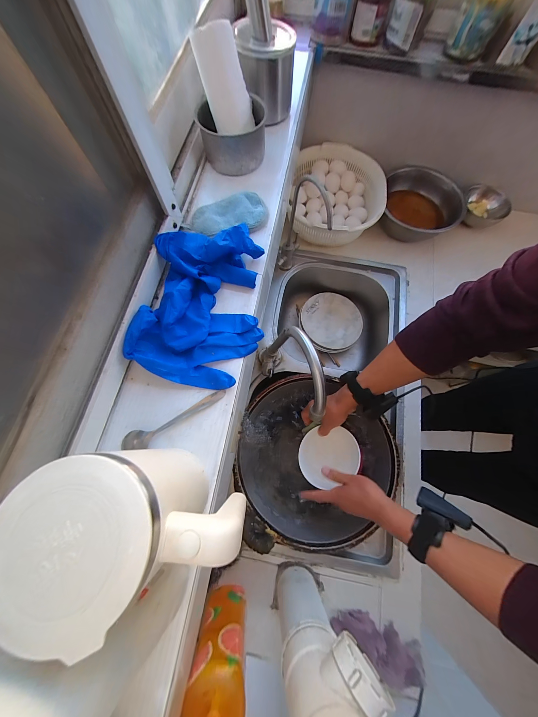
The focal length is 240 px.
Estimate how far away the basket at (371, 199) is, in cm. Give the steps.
Opposite edges: (335, 142), (335, 247)
Physical span ≈ 30.8 cm
Span in pixels = 247 − 142 = 105 px
Depth = focal length × physical span ÷ span in pixels = 240 × 30.8 ÷ 105 = 70.4 cm
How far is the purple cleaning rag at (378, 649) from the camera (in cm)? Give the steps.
Opposite edges: (349, 609), (422, 688)
Physical span ≈ 19.3 cm
Span in pixels = √((422 − 349)² + (688 − 609)²) = 108 px
Depth = focal length × physical span ÷ span in pixels = 240 × 19.3 ÷ 108 = 42.9 cm
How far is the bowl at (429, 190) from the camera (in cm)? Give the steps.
Opposite edges: (385, 209), (466, 209)
Physical span ≈ 24.0 cm
Span in pixels = 466 − 385 = 81 px
Depth = focal length × physical span ÷ span in pixels = 240 × 24.0 ÷ 81 = 71.1 cm
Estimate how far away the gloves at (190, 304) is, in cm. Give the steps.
Opposite edges: (193, 232), (193, 387)
Physical span ≈ 19.6 cm
Span in pixels = 387 − 232 = 155 px
Depth = focal length × physical span ÷ span in pixels = 240 × 19.6 ÷ 155 = 30.3 cm
